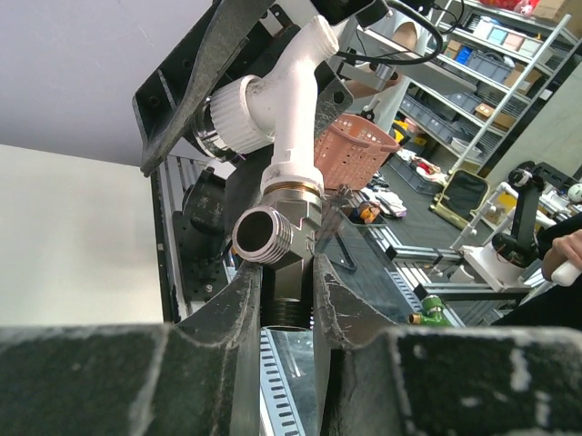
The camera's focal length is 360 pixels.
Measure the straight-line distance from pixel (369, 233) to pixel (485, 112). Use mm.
I get 3986 mm.

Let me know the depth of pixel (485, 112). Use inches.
About 160.5 in from the camera.

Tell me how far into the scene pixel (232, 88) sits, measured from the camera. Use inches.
It's 7.2 in away.

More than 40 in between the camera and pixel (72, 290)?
no

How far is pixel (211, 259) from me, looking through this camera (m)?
0.570 m, roughly.

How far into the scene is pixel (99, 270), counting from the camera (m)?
0.491 m, roughly.

